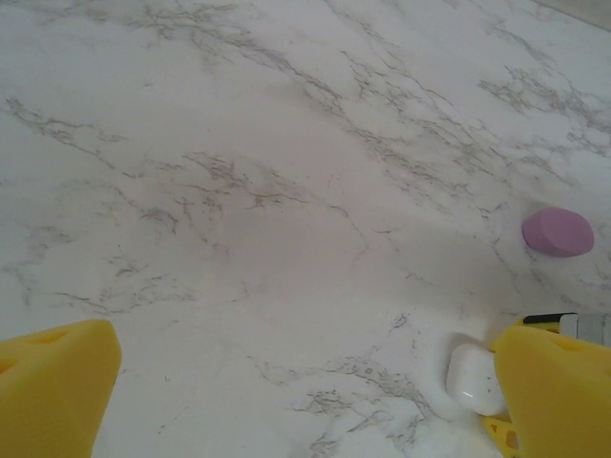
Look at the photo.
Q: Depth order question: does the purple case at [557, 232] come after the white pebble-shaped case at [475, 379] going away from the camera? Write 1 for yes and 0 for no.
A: 1
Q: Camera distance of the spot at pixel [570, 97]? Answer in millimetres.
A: 427 millimetres
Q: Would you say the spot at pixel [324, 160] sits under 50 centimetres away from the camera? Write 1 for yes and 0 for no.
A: 1
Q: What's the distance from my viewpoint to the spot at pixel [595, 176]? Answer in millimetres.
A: 396 millimetres
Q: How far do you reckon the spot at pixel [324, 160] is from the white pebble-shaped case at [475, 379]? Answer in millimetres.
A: 199 millimetres
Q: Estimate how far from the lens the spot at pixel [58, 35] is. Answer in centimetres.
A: 27.9 centimetres
